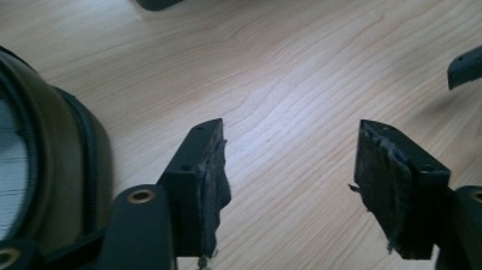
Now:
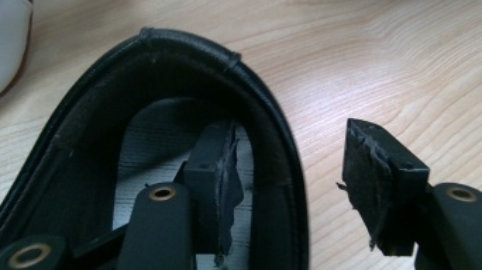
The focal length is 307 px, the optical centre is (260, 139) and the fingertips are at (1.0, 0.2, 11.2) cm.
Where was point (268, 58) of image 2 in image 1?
[119, 67]
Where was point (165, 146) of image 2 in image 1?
out of view
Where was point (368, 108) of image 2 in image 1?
[216, 98]
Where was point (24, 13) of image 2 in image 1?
out of view
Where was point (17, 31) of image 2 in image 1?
out of view
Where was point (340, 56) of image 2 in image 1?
[188, 59]
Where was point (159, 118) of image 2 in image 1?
out of view
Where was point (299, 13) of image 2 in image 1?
[148, 27]
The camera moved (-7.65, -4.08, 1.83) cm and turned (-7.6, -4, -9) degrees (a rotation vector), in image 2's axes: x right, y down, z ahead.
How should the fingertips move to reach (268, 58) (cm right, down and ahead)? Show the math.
Match in image 1: (119, 67)
Lens distortion: small
With the camera's turn undone = (119, 67) rotated by (7.6, 4, 9) degrees = (155, 5)
Shift in x = 155 - 268 = -113 px
Pixels from centre = 155 - 260 = -105 px
Depth = (focal length · move right - pixels from centre · move ahead) / shift = (307 · (-7.65) - (-105) · 1.83) / (-113) = (-2348.55 - (-192.15)) / (-113) = -2156.4 / (-113) = 19.1 cm
Right of the camera = (x - centre x) · depth / focal length = (268 - 260) · 19.1 / 307 = 0.5 cm
Down from the camera = (y - centre y) · depth / focal length = (58 - 139) · 19.1 / 307 = -5.0 cm
From the fingertips = (right, down, depth) - fingertips = (0.5, -5.0, 19.1) - (1.0, 0.2, 11.2) = (-0.5, -5.2, 7.9) cm
If I closed now, would that point be between the fingertips? no
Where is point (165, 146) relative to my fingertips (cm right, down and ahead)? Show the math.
Match in image 1: out of view, so can't triangulate
Depth ≈ 12.6 cm
Right of the camera = (x - centre x) · depth / focal length = (165 - 260) · 12.6 / 307 = -3.9 cm
Down from the camera = (y - centre y) · depth / focal length = (146 - 139) · 12.6 / 307 = 0.3 cm
From the fingertips = (right, down, depth) - fingertips = (-3.9, 0.3, 12.6) - (1.0, 0.2, 11.2) = (-4.9, 0.1, 1.4) cm
If I closed now, would that point be between the fingertips? maybe
